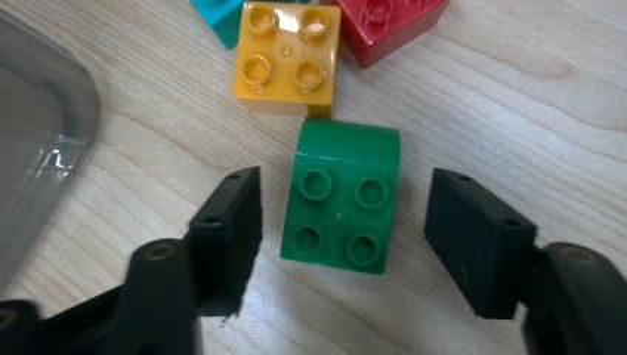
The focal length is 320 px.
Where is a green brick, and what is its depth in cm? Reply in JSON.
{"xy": [346, 161], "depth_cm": 9.7}
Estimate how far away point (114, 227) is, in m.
0.121
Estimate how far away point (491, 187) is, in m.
0.112
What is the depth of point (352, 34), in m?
0.104
